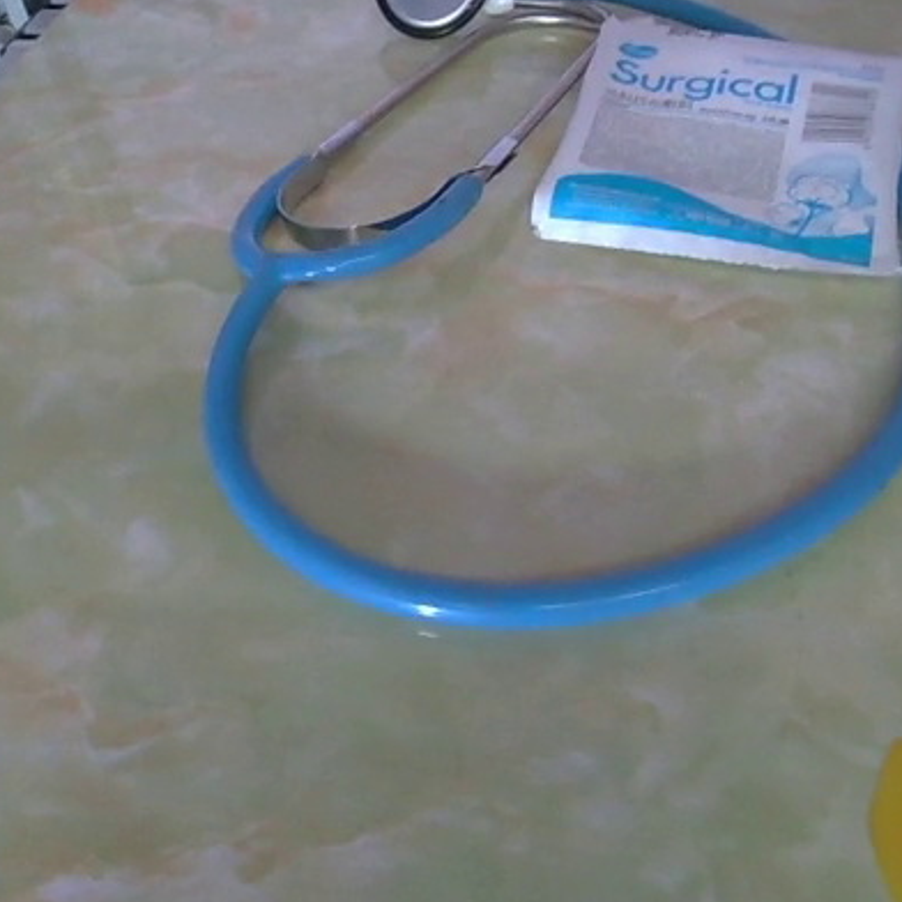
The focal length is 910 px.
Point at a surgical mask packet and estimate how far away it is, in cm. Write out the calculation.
Pixel: (735, 143)
Opposite edges: (568, 126), (899, 168)
Size in the image = √((899 - 568)² + (168 - 126)²) = 334 px
Actual size ≈ 9.4 cm
Depth = focal length · actual size / size in the image = 910 · 9.4 / 334 = 25.6 cm
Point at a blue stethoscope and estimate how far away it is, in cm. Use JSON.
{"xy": [599, 581], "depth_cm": 17.8}
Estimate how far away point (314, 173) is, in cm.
28.2
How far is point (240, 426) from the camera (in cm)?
21.3
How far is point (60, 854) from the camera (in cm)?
15.8
